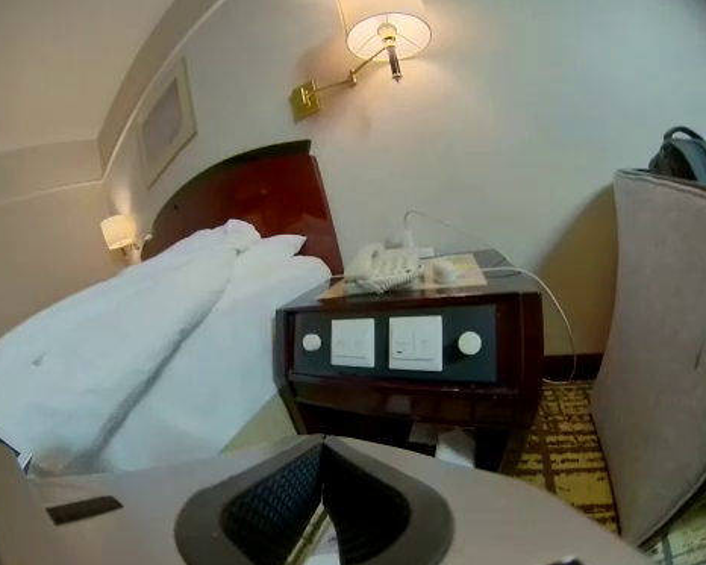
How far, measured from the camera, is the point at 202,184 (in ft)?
3.540

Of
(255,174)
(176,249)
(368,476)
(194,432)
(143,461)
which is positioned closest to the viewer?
(368,476)

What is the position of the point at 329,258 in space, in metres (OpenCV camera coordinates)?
(-0.092, -0.097, 0.912)

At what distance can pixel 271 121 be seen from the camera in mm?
863

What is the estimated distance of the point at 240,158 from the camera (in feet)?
3.111

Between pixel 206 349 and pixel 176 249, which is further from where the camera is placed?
pixel 176 249

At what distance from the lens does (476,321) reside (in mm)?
338

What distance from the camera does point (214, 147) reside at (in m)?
1.005

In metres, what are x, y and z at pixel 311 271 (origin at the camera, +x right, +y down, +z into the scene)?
(-0.138, -0.037, 0.759)

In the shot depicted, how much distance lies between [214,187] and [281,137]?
0.466 m

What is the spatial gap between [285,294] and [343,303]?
235 mm

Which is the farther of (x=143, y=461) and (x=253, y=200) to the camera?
(x=253, y=200)

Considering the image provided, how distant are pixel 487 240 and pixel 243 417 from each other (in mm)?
849

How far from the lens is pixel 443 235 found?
75.7 centimetres

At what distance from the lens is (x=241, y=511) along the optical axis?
0.037 metres

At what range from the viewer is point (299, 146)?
0.840m

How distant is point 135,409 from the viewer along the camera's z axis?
0.214m

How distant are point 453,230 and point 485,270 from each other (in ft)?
1.066

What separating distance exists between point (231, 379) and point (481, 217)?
2.711 feet

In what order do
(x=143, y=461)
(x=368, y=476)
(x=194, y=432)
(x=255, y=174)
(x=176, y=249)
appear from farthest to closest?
1. (x=255, y=174)
2. (x=176, y=249)
3. (x=194, y=432)
4. (x=143, y=461)
5. (x=368, y=476)

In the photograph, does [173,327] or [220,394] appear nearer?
[173,327]

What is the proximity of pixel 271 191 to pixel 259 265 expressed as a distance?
0.445 metres

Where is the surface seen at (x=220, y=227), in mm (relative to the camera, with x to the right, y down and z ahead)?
(-467, -211, 744)
